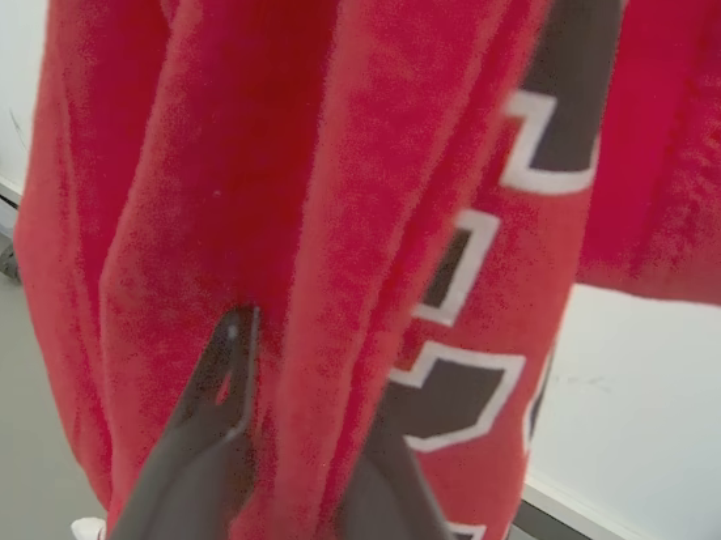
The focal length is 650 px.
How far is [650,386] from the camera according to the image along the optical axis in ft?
1.871

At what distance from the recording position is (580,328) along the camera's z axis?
58.3 cm

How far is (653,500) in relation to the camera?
23.76 inches

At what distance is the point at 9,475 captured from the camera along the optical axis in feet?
2.053

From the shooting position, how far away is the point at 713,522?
582mm

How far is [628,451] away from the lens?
23.66 inches

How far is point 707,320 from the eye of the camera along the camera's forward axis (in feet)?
1.732
